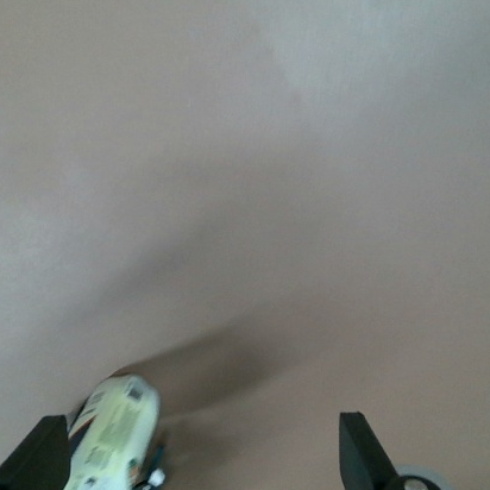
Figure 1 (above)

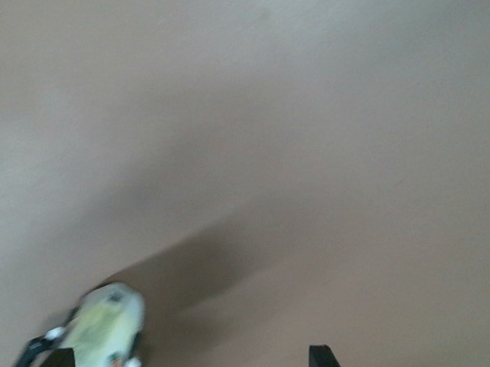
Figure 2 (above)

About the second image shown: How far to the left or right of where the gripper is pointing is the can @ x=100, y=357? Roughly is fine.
left by 95 millimeters
